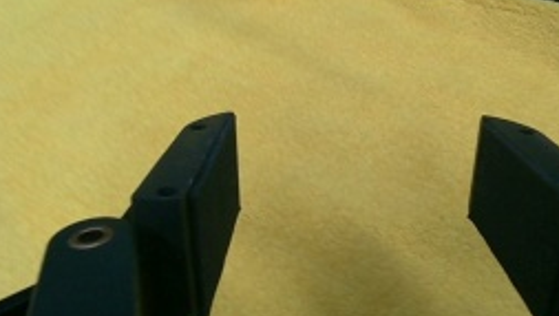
the surface at (155, 91) distance to camera: 6.8in
straight-line distance the surface at (47, 211) to the surface at (356, 270): 3.8in
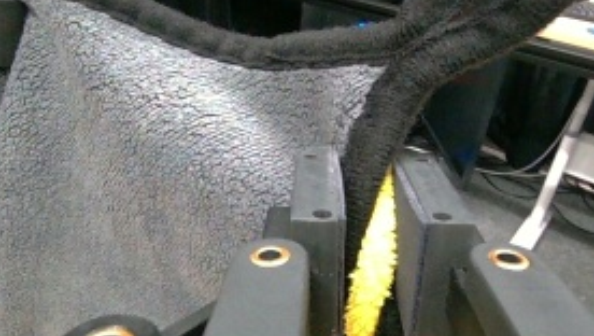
the surface at (128, 214) distance to camera: 5.1in
straight-line distance the surface at (168, 244) to the surface at (78, 72): 2.5in
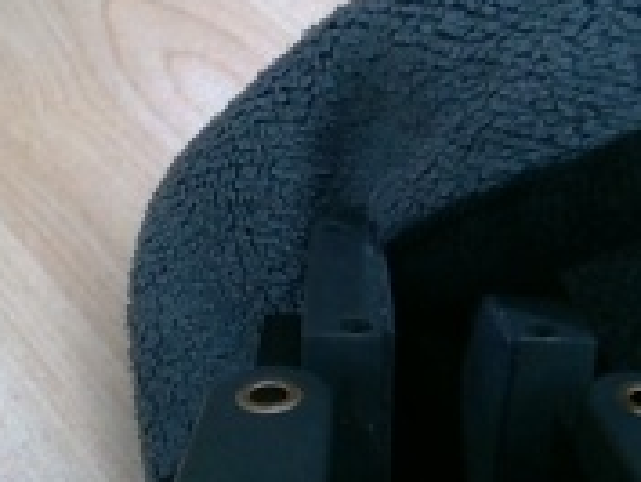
the surface at (45, 5) distance to camera: 6.5in
straight-line distance the surface at (45, 5) to the surface at (617, 273): 5.0in
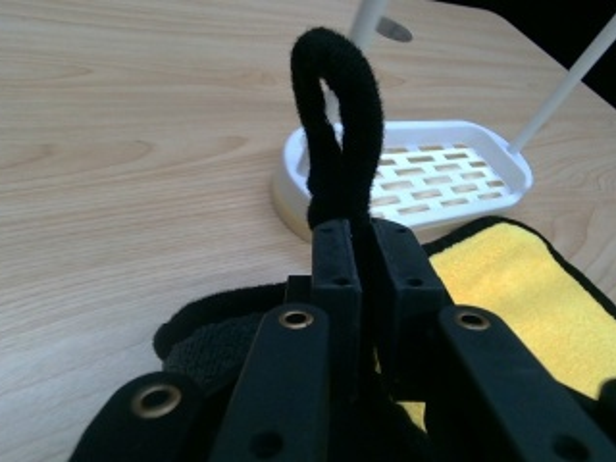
the surface at (480, 153) distance to camera: 10.8in
straight-line distance the surface at (293, 314) to the surface at (414, 151): 8.1in
